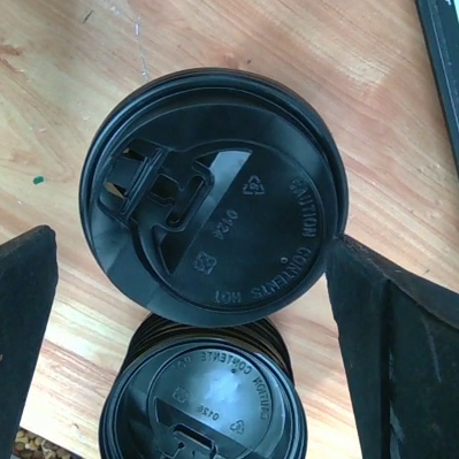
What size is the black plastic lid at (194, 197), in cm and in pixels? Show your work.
Real size ≈ 8.7 cm
Endpoints: (81, 197), (346, 197)
Size in the image = 346 − 81 = 265 px
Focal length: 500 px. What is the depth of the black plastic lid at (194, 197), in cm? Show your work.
Distance = focal length × real size ÷ size in the image = 500 × 8.7 ÷ 265 = 16.4 cm
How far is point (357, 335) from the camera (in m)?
0.117
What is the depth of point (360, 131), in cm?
25.1
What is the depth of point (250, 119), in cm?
14.7
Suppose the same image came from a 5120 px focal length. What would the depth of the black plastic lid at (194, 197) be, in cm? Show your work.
Distance = focal length × real size ÷ size in the image = 5120 × 8.7 ÷ 265 = 168.1 cm
